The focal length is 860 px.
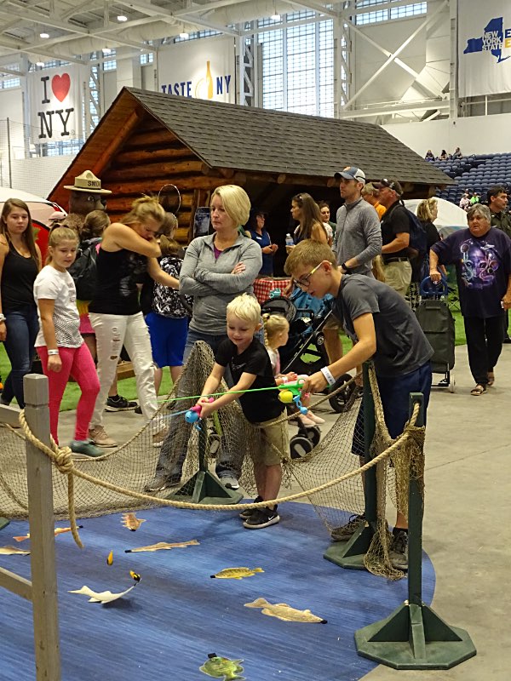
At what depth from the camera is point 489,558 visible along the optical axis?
3906 millimetres

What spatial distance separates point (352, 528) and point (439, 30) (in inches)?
1034

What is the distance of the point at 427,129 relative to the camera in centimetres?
2719

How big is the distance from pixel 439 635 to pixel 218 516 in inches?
69.2

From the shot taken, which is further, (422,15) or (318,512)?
(422,15)

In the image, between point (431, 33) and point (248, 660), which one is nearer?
point (248, 660)

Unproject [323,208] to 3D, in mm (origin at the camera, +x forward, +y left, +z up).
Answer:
(10688, -838, 1639)

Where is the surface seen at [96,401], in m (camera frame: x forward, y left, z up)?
(5.84, 1.07, -0.41)

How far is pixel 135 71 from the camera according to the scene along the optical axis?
3503 centimetres

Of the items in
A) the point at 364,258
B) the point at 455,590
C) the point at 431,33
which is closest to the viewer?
the point at 455,590

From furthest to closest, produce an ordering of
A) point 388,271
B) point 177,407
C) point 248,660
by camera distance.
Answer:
point 388,271, point 177,407, point 248,660

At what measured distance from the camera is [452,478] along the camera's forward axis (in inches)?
204

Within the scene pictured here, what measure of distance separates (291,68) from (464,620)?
29588 millimetres

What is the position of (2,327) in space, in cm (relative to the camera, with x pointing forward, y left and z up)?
(588, 172, 9)

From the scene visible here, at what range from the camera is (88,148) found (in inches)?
455

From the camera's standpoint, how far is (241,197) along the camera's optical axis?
4.72 meters

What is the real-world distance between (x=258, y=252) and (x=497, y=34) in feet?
76.2

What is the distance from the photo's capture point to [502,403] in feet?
24.7

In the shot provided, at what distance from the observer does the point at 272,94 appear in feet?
103

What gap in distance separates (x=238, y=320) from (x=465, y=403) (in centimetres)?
389

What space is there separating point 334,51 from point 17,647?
28.6 m

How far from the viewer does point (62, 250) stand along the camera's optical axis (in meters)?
5.14

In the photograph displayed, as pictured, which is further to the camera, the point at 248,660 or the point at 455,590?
the point at 455,590
